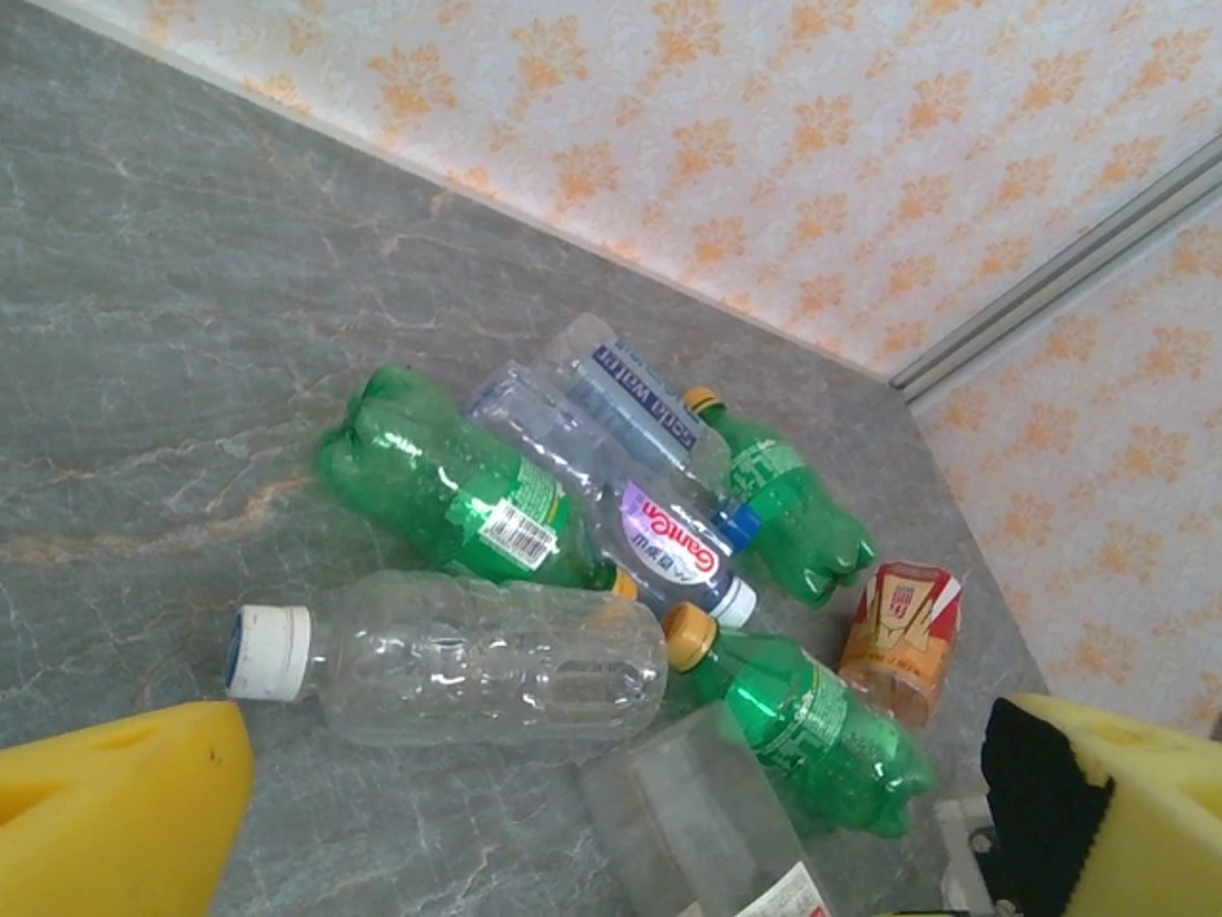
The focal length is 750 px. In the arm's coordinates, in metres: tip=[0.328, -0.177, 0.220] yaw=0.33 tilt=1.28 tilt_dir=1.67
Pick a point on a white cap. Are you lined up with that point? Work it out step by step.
White cap: pixel (270, 640)
Where the gripper would land, going straight down: below the image
Gap right in the image ≈ -0.014 m
Gap up in the image ≈ 0.083 m
Image right, in the arm's axes = (cos(yaw), sin(yaw)) = (cos(0.33), sin(0.33)) = (0.946, 0.324)
Image up, in the arm's axes = (-sin(yaw), cos(yaw)) = (-0.324, 0.946)
Move = gap right · image right + gap up · image up = -0.014 · (0.946, 0.324) + 0.083 · (-0.324, 0.946) = (-0.040, 0.074) m
New position = tip + move = (0.328, -0.177) + (-0.040, 0.074) = (0.288, -0.103) m
Length of the move = √((-0.040)² + 0.074²) = 0.084 m
Lined up (within 0.02 m)? 0.084 ≥ 0.02, so no
